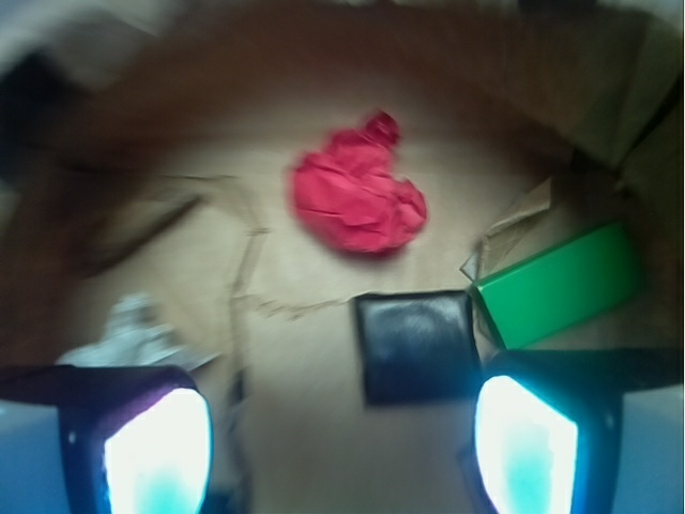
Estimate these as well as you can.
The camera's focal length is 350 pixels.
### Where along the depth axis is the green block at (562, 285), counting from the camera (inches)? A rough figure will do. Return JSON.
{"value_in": 5}

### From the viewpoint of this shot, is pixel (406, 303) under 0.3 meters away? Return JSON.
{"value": true}

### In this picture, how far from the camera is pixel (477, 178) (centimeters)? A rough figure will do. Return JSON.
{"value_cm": 15}

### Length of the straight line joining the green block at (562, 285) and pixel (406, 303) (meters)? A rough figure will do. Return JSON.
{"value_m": 0.06}

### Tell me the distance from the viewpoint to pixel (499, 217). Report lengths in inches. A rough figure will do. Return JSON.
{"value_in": 6}

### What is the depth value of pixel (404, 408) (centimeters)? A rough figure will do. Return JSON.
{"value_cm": 15}

